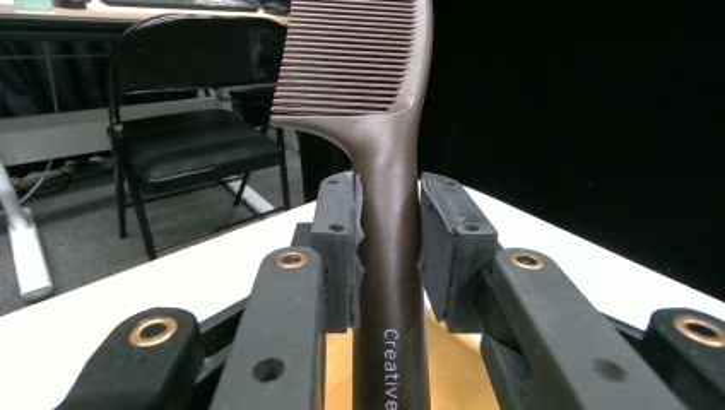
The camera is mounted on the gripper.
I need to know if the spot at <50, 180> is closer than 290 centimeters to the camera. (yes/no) yes
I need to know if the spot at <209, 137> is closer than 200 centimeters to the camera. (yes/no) yes
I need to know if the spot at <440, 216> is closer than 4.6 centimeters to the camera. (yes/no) no
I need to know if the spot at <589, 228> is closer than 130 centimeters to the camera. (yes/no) yes
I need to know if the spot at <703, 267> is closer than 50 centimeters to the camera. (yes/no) no
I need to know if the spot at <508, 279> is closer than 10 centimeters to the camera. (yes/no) yes
